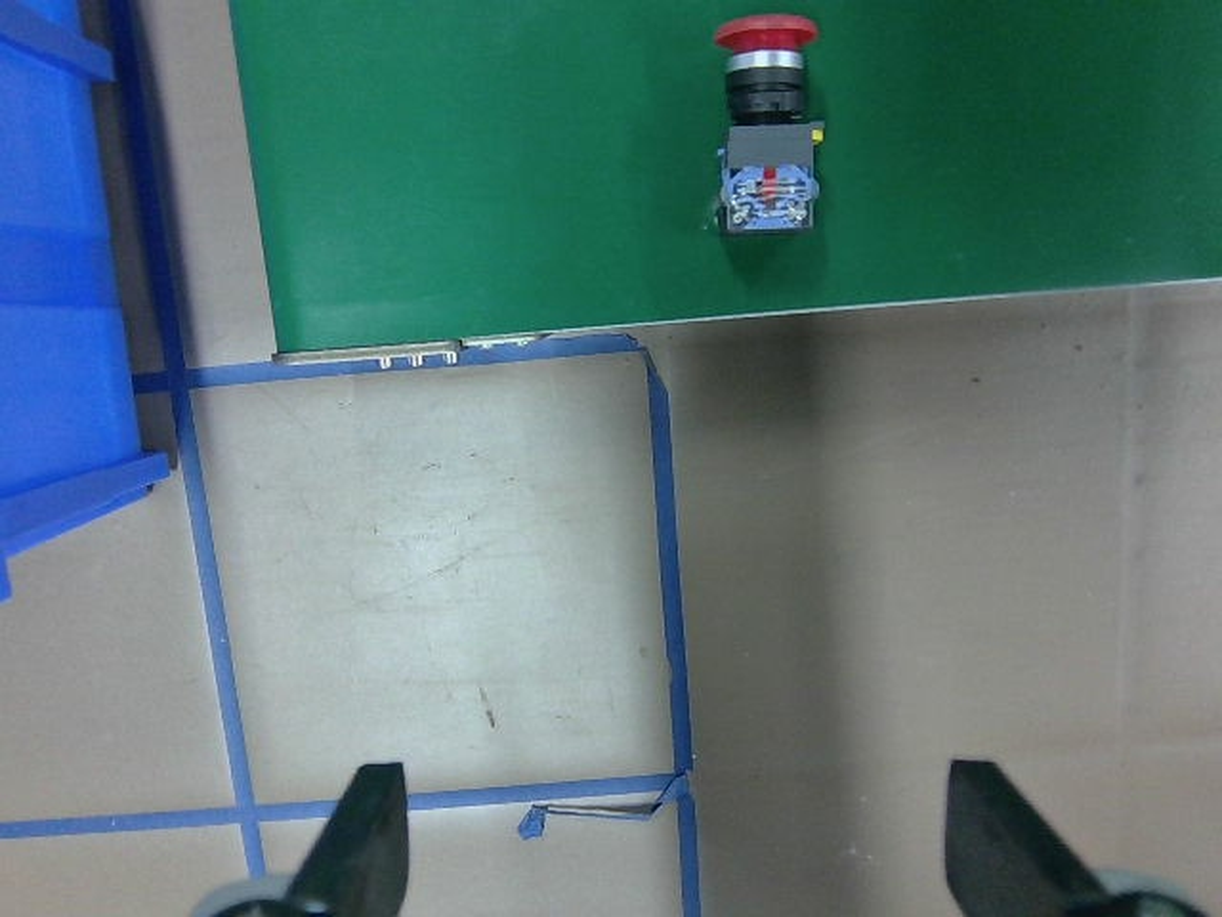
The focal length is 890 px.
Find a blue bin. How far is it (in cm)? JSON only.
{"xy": [73, 467], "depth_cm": 38.8}
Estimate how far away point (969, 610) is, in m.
0.471
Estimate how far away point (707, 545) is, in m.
0.463
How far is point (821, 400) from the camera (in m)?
0.451
